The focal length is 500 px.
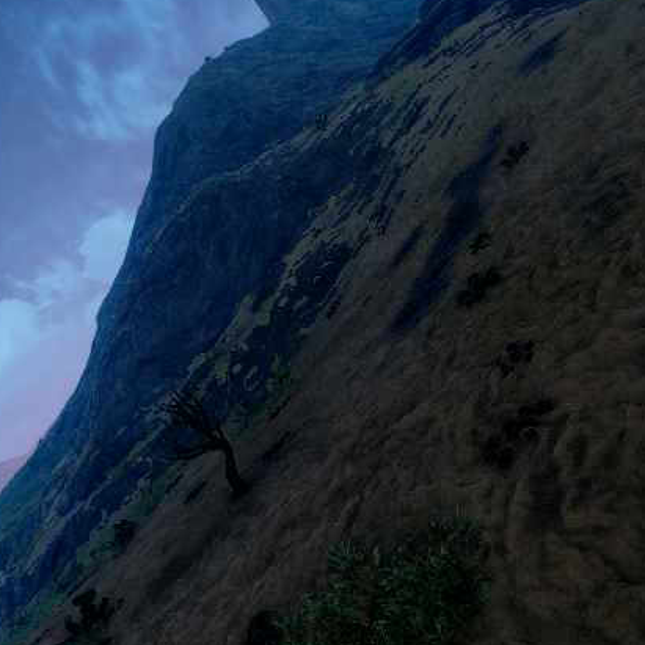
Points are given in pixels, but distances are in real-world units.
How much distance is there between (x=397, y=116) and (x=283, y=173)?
757 cm

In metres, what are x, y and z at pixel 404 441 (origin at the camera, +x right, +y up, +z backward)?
(0.74, -1.07, -4.44)

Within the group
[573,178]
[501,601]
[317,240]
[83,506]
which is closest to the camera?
[501,601]

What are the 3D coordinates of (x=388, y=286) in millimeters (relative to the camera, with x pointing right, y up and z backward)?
(1447, 780, -10815)

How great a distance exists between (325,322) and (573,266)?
10.8 meters

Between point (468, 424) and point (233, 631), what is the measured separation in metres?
2.59

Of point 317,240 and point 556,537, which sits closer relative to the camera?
point 556,537

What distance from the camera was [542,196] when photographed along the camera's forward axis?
22.4ft

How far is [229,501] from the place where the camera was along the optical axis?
8.23 metres

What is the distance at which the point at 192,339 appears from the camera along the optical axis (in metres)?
26.9

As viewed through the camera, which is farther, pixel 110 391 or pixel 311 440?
pixel 110 391

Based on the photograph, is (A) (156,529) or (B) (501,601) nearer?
(B) (501,601)

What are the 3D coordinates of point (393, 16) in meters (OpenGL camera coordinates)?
(7.93, 33.86, -55.59)

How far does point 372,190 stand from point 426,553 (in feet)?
52.2

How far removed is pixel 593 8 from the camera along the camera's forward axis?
11470mm

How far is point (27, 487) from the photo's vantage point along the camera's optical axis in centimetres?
4053

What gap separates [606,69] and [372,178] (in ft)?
33.6

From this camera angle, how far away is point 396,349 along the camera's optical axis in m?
7.32

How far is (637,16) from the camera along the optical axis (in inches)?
357

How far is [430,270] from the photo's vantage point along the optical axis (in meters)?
8.81

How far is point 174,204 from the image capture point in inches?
1587

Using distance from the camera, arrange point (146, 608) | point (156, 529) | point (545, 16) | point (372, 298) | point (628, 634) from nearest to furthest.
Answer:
point (628, 634) → point (146, 608) → point (372, 298) → point (156, 529) → point (545, 16)

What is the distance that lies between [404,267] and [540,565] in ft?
29.2
